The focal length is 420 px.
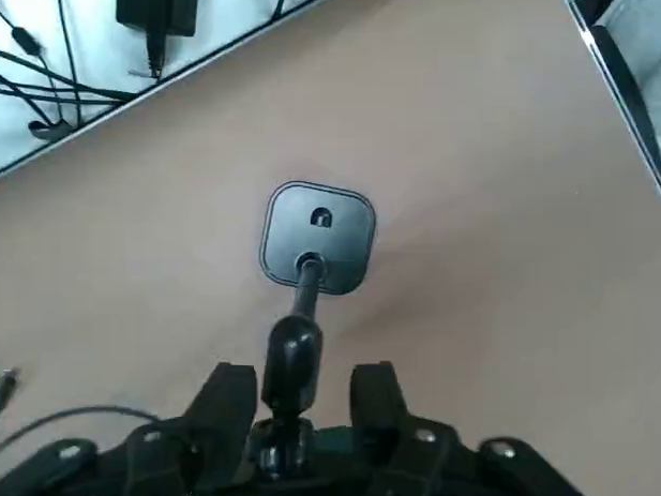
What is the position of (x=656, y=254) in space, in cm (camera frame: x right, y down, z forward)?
(40.1, 0.8, 50.3)

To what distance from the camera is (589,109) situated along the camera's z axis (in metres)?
0.494

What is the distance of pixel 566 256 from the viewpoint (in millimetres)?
501

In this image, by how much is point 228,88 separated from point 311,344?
407 mm

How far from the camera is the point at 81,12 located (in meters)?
0.479

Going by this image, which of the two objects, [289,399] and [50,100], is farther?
[50,100]

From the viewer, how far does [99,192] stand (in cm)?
48.4

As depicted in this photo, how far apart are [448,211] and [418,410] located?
0.245m

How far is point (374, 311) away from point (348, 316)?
0.031 meters

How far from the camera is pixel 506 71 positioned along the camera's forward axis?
490 mm

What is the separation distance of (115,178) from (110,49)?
150mm

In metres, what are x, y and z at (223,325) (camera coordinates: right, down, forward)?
(-0.128, 0.092, 0.493)

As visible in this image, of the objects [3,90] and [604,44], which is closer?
[3,90]

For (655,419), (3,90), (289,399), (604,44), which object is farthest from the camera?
(604,44)

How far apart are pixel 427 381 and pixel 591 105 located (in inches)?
15.29

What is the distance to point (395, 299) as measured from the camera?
19.59 inches

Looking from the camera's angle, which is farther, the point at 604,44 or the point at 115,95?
the point at 604,44

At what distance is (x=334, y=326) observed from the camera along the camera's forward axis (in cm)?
49.7

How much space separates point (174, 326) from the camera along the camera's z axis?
492 millimetres

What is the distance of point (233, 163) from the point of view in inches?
19.17

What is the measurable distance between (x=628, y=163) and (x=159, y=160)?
1.846ft

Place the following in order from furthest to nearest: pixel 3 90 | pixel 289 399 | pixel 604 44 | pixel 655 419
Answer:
pixel 604 44, pixel 655 419, pixel 3 90, pixel 289 399

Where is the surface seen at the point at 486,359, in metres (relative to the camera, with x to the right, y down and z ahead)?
(0.191, 0.136, 0.503)
